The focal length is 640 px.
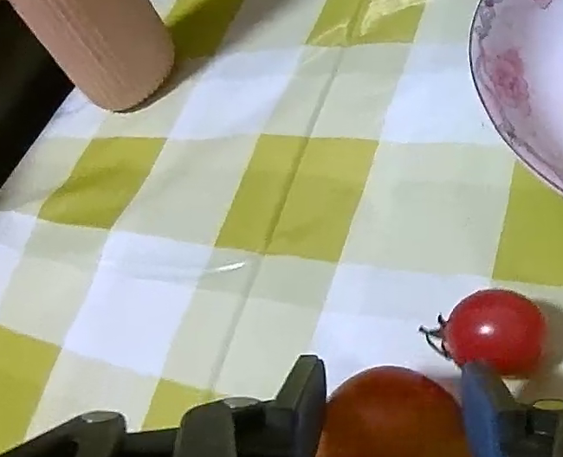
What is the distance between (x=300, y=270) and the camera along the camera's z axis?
0.235m

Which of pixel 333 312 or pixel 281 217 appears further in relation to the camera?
pixel 281 217

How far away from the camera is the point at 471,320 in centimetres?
17.0

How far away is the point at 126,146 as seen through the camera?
0.319m

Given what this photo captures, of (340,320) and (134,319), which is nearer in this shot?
(340,320)

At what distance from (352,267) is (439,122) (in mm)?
69

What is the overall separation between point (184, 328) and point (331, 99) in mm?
116

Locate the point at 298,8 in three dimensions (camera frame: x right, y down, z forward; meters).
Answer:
(0.007, -0.115, 0.325)

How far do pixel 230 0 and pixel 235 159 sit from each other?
0.127m

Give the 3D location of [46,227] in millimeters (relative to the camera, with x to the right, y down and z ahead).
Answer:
(-118, 0, 307)

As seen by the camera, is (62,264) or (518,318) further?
(62,264)

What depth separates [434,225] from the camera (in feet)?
0.729

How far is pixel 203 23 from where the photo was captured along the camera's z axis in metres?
0.355

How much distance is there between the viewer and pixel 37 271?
0.293 metres

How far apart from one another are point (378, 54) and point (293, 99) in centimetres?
4.3

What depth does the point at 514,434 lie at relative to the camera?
0.311 feet

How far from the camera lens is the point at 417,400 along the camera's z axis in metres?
0.131

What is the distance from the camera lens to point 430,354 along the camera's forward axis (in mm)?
197

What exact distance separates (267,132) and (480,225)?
4.26 inches

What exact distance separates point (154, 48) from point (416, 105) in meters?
0.142

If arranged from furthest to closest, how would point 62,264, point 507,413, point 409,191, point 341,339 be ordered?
point 62,264, point 409,191, point 341,339, point 507,413

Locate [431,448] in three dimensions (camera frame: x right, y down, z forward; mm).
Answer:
(30, 47, 127)

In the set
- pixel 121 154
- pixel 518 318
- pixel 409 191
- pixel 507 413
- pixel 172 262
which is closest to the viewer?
pixel 507 413
